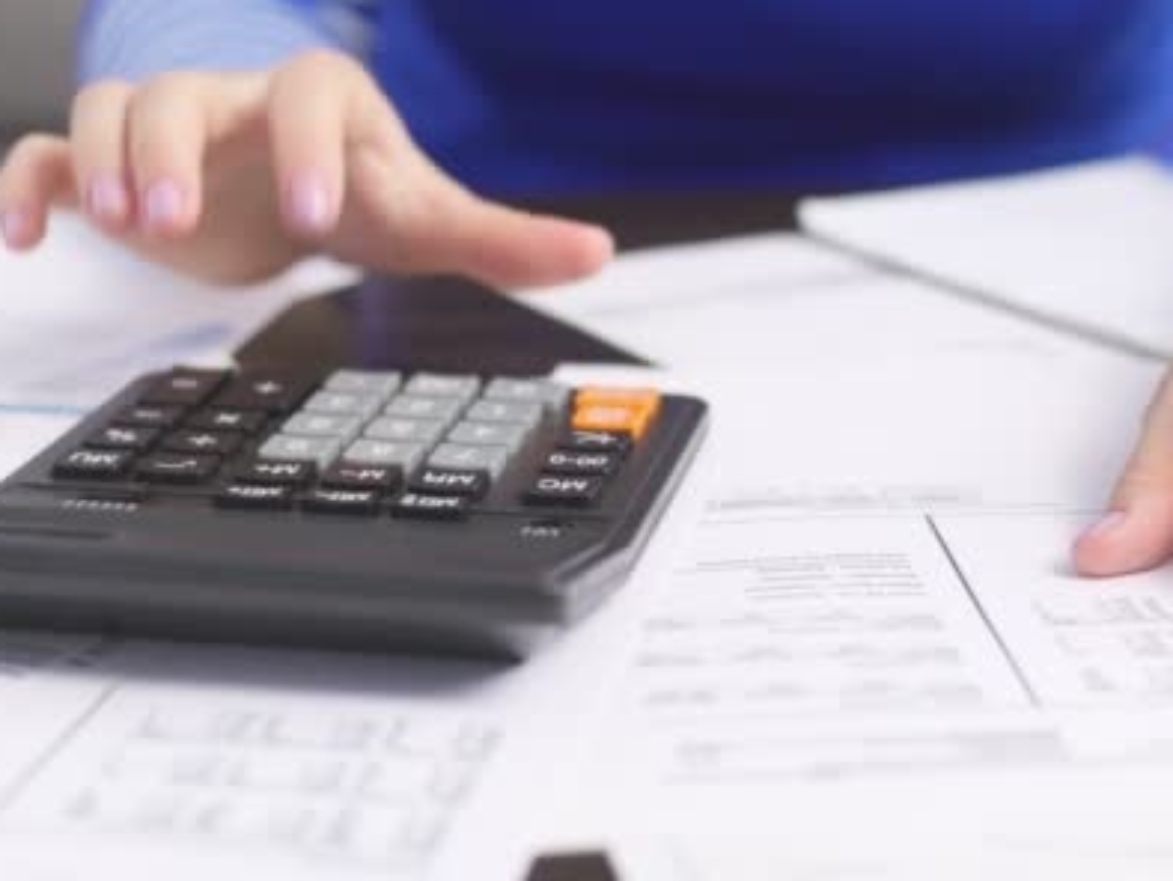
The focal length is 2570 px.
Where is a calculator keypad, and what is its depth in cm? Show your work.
Position in the image: (370, 441)
Edges: (55, 465), (650, 424)
Apparent size = sqrt((650 - 55)^2 + (465 - 424)^2) = 596 px
Physical size ≈ 12.5 cm
Distance from the camera = focal length * physical size / apparent size = 2570 * 12.5 / 596 = 53.9 cm
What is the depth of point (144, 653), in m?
0.482
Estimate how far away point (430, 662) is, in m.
0.478
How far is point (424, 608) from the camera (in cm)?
46.7
